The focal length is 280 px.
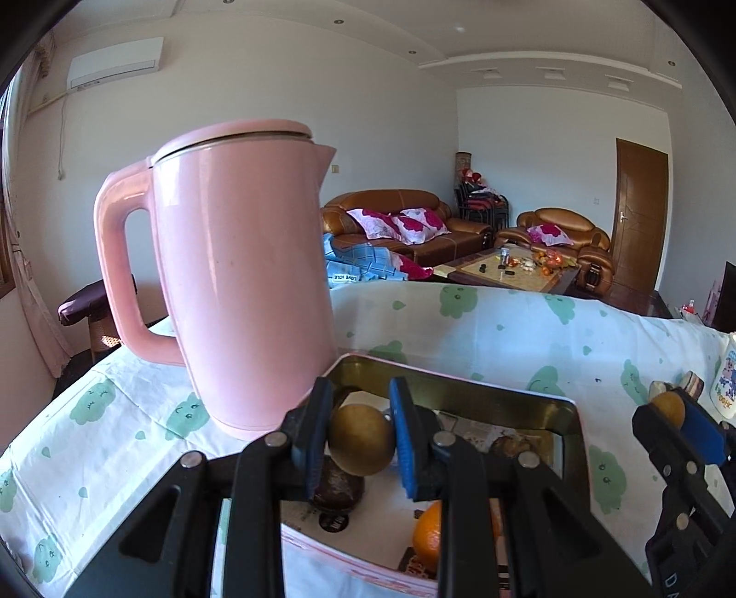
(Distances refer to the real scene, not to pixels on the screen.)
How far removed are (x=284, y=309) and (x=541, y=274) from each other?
1.86 m

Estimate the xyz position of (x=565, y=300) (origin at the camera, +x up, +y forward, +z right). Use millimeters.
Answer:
(17, 278, 252)

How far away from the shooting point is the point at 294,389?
203 millimetres

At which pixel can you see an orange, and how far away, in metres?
(428, 536), 0.106 metres

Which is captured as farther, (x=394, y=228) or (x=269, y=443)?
(x=394, y=228)

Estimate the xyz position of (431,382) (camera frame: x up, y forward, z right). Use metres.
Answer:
(-0.053, 0.213, 0.056)

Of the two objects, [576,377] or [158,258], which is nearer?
[158,258]

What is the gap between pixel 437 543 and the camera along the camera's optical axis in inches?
3.98

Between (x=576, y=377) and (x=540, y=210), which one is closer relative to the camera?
(x=576, y=377)

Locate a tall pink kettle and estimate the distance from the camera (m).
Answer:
[238, 276], 0.156 m

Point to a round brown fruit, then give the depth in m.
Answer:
(361, 439), 0.094 m

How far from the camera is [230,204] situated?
5.38 inches

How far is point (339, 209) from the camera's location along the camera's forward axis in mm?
2447

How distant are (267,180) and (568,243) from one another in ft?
11.87

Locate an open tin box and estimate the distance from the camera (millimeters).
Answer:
[460, 390], 205 millimeters

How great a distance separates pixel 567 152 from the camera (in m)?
2.65

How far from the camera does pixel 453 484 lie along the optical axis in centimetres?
5.9

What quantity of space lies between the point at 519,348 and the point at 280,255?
0.26 metres

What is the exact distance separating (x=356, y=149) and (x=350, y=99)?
60.0 cm

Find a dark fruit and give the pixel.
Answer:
(337, 487)

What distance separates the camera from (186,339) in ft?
0.58

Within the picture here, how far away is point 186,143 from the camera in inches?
4.48
